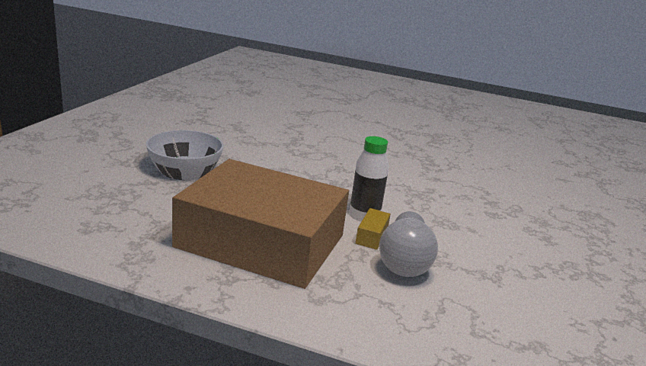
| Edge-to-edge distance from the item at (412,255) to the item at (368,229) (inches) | 0.7 |
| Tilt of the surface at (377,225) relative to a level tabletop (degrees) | 0 |
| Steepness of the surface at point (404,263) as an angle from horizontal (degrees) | 87 |
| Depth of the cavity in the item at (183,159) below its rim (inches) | 1.4 |
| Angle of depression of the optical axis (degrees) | 25 |
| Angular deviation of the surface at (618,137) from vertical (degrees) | 90 |
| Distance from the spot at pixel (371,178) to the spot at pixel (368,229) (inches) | 2.9 |
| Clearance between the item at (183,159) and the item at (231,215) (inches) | 2.5 |
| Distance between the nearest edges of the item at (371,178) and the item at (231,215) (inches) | 1.9 |
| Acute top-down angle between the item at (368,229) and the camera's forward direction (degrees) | 16 |
